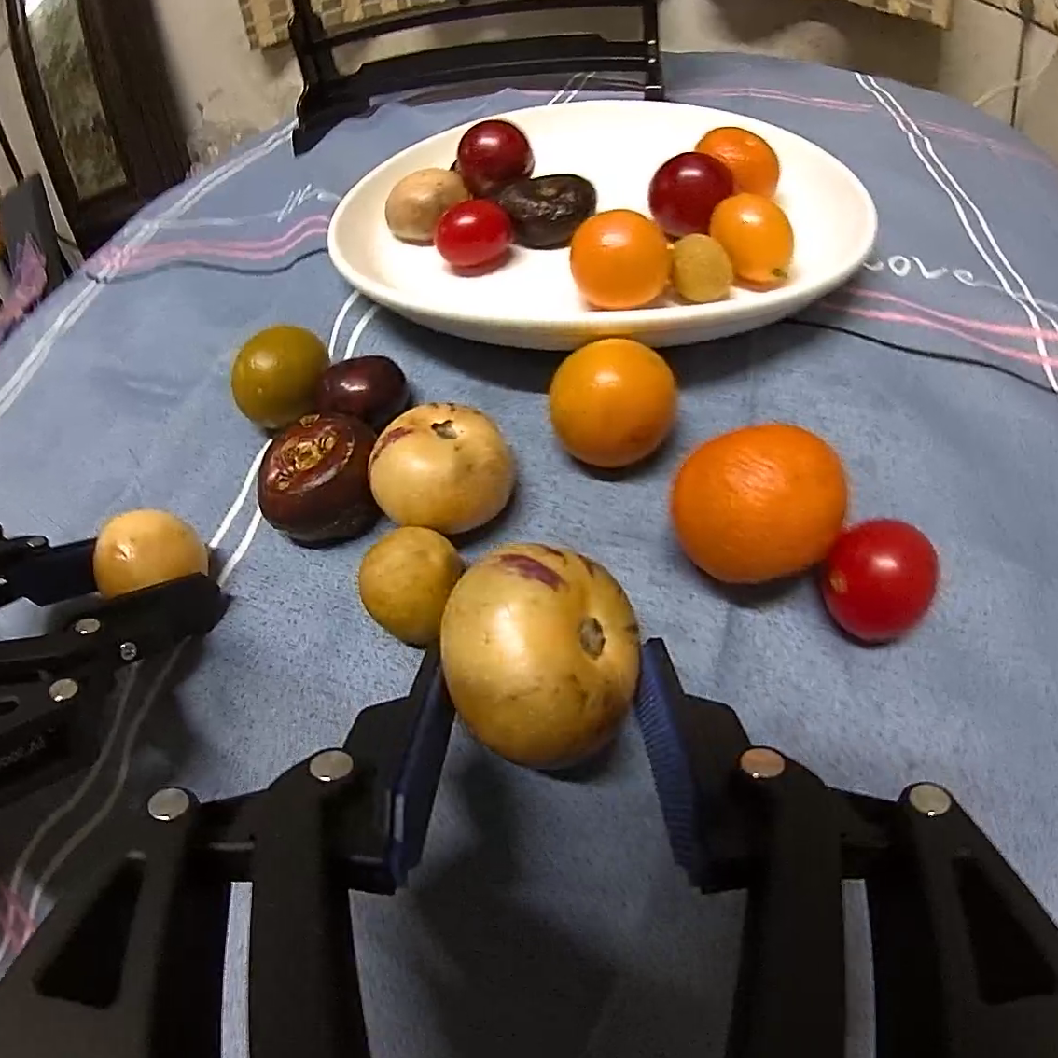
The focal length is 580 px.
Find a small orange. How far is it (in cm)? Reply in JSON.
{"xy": [761, 494], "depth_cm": 11.9}
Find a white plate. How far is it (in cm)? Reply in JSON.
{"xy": [575, 144], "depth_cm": 30.3}
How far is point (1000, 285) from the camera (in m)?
0.203
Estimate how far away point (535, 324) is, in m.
0.165
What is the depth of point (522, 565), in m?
0.105
